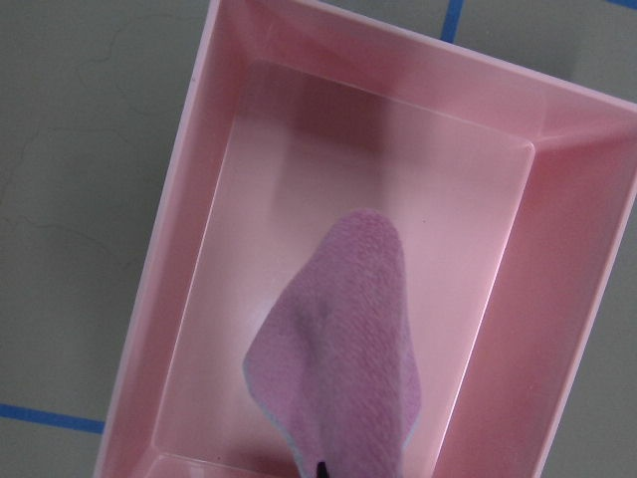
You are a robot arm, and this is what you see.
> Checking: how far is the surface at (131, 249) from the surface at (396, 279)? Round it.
It's about 23 cm.
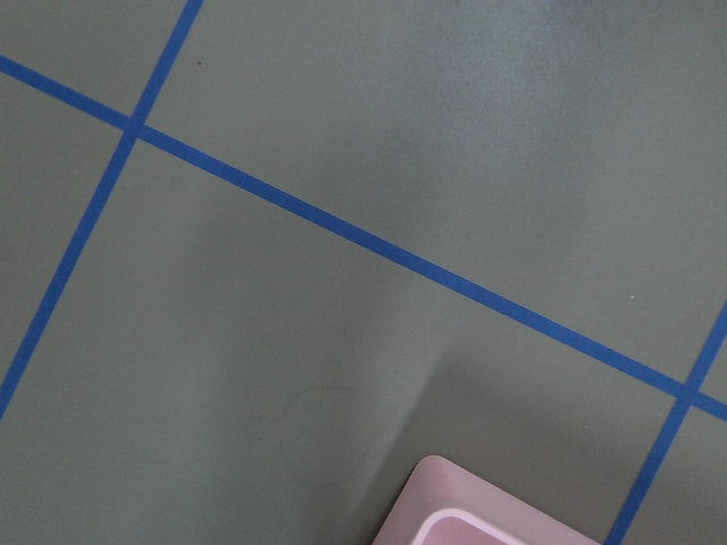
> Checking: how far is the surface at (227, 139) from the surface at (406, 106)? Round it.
It's about 12 cm.
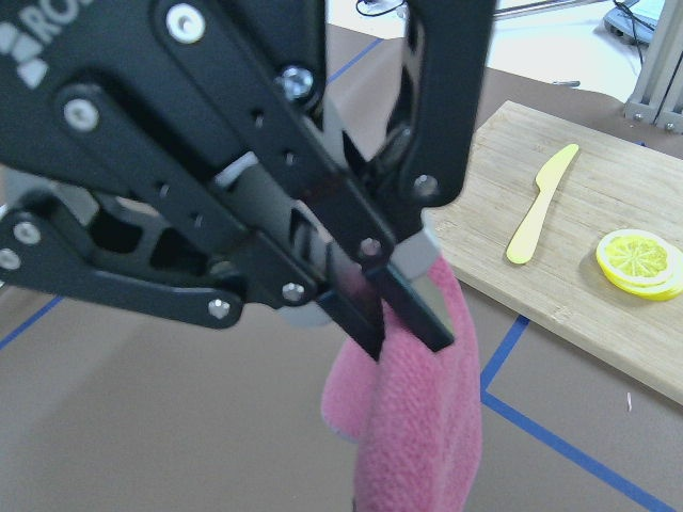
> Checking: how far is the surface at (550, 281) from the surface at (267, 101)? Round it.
It's about 40 cm.
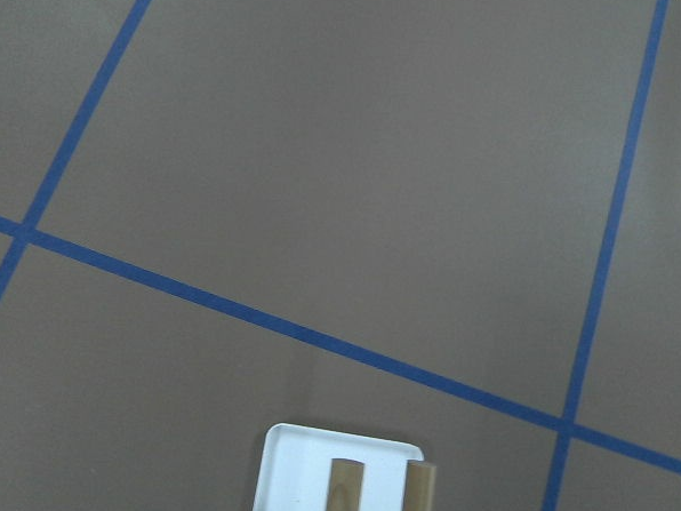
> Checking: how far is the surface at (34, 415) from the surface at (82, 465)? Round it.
It's about 4 cm.
